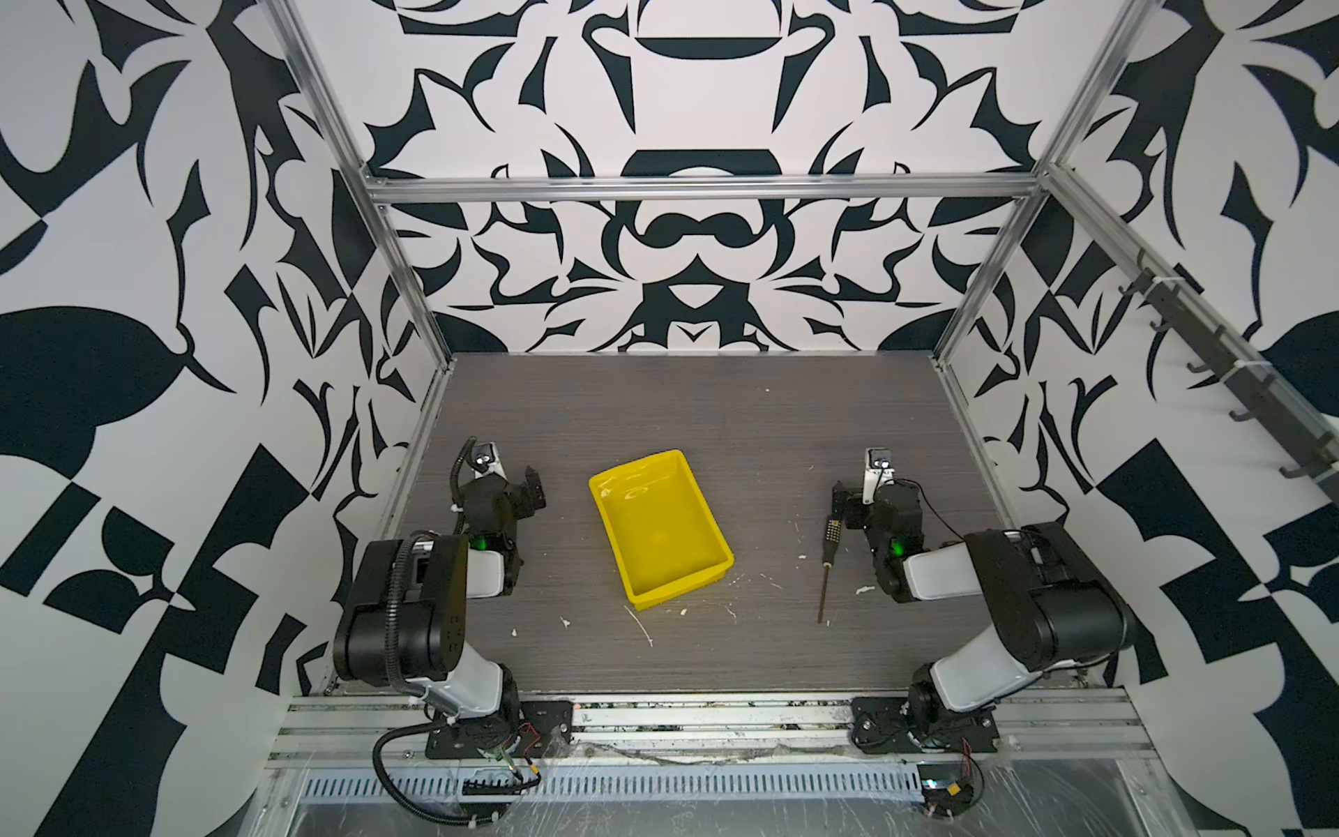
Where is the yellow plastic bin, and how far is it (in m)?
(664, 538), 0.955 m
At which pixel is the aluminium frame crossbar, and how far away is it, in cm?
(367, 188), 93.5 cm
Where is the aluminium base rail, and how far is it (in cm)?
(300, 729), 76.7 cm
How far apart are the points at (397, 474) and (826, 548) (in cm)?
86.2
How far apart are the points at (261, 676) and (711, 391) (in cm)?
92.0
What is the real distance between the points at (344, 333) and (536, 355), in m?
0.43
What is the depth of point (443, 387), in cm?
122.4
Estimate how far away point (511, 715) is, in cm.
67.3
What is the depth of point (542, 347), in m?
1.27
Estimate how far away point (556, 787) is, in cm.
71.2
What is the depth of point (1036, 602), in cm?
47.6
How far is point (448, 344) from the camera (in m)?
1.26
